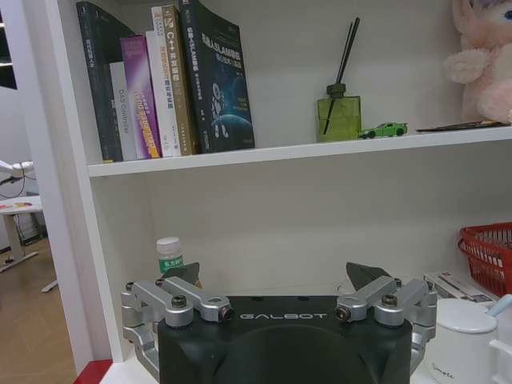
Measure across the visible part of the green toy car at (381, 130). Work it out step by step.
Real span ≈ 7.3 cm
Edge pixels: (361, 132), (407, 128)
Apparent span = sqrt((407 - 361)^2 + (132 - 128)^2) = 46 px
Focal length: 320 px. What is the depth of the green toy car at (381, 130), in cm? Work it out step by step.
Depth = focal length * real span / apparent span = 320 * 7.3 / 46 = 50.8 cm
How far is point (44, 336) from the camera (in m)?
2.029
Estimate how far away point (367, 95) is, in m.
0.691
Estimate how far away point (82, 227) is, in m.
0.685
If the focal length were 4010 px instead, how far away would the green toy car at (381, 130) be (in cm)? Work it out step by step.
Depth = focal length * real span / apparent span = 4010 * 7.3 / 46 = 636.4 cm
